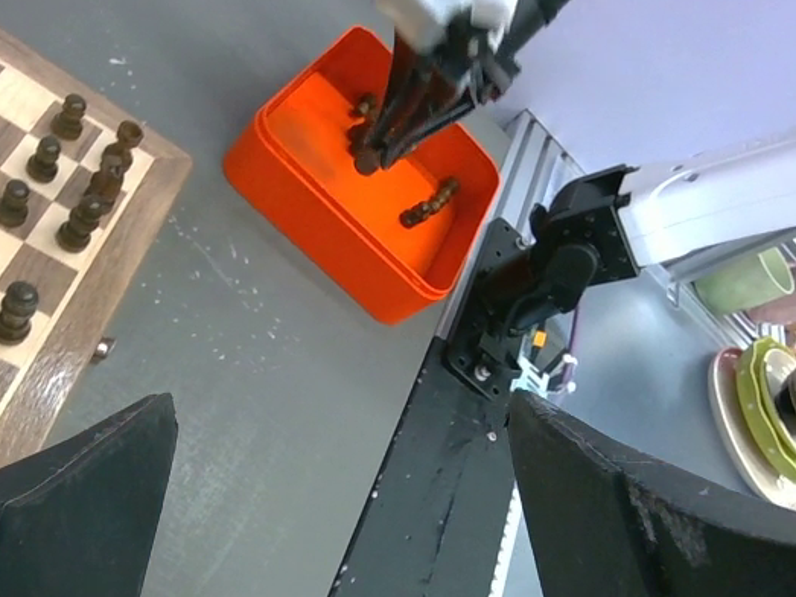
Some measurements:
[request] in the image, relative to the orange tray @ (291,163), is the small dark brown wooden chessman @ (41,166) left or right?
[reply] Left
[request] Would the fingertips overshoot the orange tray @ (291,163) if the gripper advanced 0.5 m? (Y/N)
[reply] Y
